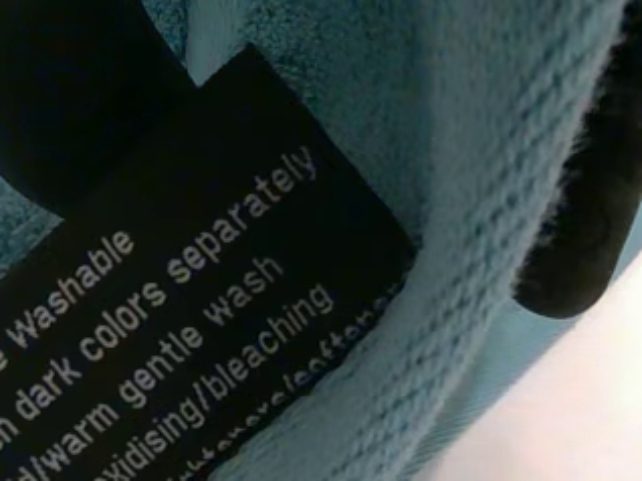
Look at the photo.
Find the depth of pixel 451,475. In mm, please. 169
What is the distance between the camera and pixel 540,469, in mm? 180
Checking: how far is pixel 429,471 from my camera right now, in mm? 168
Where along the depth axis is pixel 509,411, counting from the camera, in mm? 187
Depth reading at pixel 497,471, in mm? 175
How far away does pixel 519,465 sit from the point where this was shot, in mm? 179
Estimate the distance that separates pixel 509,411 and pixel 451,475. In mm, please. 27
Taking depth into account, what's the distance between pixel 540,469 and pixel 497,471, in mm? 13
